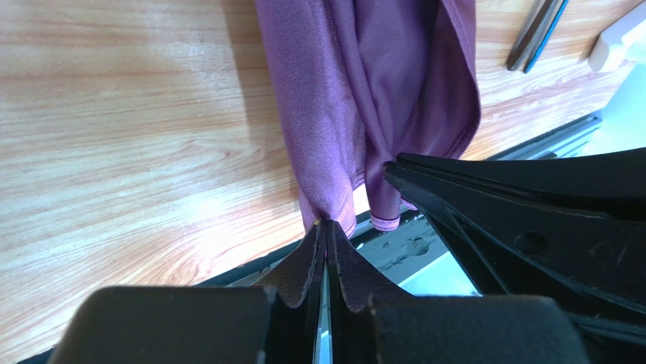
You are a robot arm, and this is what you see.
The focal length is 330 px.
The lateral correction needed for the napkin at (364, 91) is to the right.
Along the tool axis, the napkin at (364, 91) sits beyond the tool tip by 1.7in.
